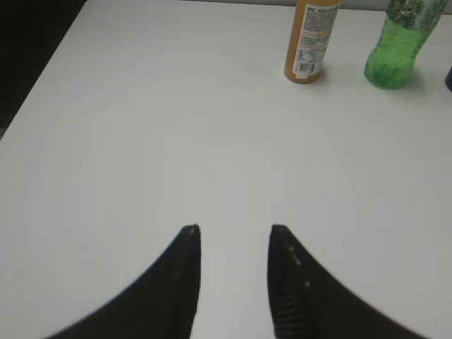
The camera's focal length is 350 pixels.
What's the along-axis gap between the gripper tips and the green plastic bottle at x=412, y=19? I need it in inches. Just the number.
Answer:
13.4
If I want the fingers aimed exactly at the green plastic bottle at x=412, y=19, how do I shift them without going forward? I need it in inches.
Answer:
right by 8.3 / up by 3.3
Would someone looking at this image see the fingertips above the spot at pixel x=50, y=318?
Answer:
yes
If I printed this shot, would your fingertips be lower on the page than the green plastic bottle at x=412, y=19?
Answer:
yes
